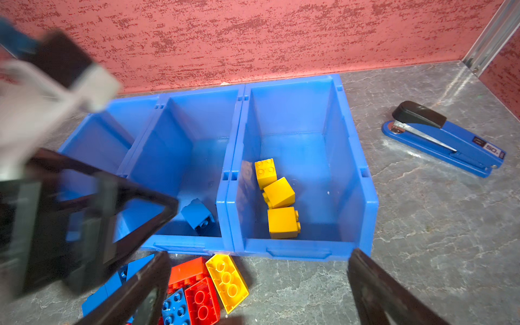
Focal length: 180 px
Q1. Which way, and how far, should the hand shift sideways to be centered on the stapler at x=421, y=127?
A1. right by 10.5 inches

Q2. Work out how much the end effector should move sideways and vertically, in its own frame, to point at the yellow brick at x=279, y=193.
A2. right by 1.3 inches, then down by 3.1 inches

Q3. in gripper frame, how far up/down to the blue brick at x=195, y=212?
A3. down by 4.2 inches

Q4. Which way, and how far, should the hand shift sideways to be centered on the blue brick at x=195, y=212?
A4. left by 3.8 inches

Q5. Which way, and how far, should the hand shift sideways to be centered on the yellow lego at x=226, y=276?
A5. left by 1.6 inches

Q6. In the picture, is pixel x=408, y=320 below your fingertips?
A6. yes

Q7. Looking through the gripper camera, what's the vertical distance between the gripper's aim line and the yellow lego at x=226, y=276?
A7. down by 6.0 inches

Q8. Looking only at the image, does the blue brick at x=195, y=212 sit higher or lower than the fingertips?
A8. higher

